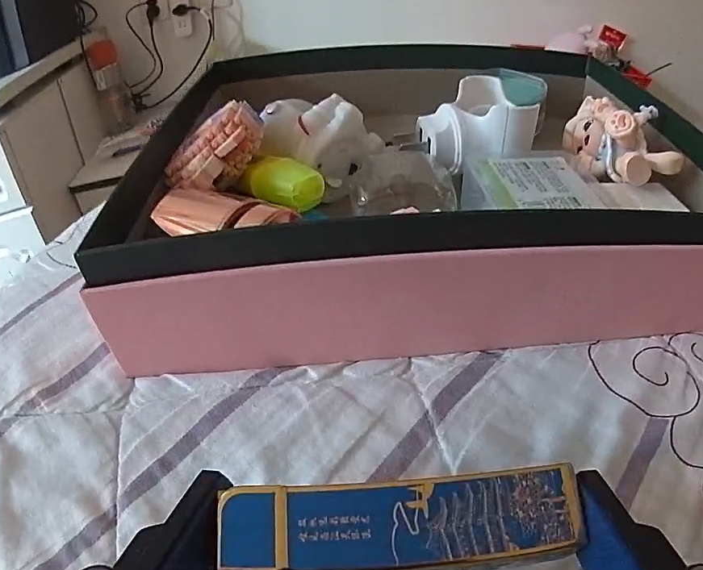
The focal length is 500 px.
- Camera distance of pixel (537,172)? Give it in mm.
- Somewhere near 213 mm.
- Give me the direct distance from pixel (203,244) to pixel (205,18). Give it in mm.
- Best guess: 1260 mm.
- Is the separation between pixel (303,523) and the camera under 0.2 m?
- Yes
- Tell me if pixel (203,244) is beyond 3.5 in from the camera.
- Yes
